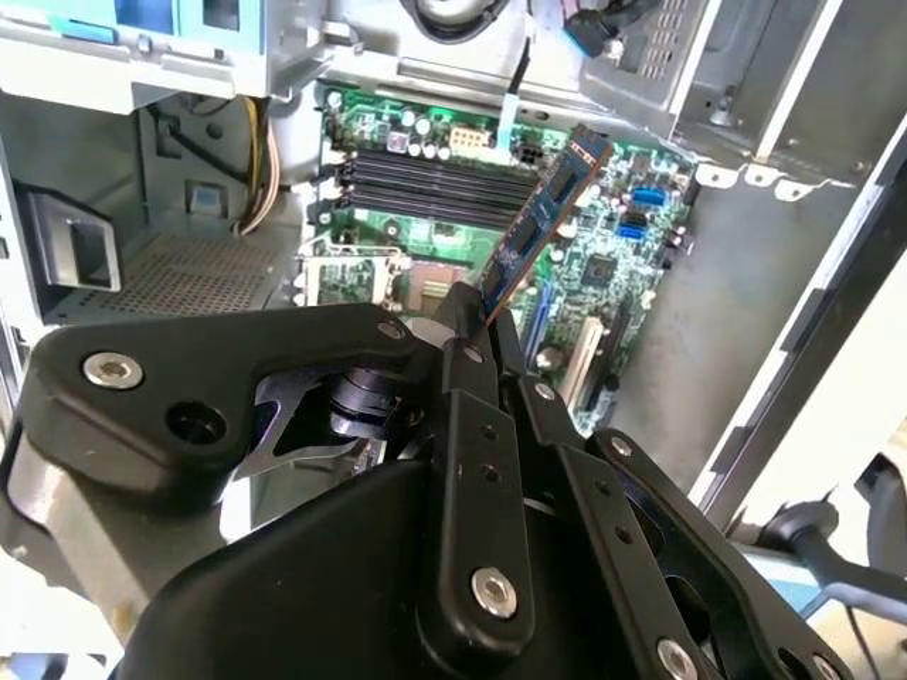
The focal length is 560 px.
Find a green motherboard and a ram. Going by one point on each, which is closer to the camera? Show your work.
Green motherboard: pixel (624, 271), depth ≈ 39.4 cm
Ram: pixel (546, 213), depth ≈ 13.2 cm
Comparison: 13.2 < 39.4
Answer: ram
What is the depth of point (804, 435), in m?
0.510
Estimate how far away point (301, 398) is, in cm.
10.5
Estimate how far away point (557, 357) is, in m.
0.423
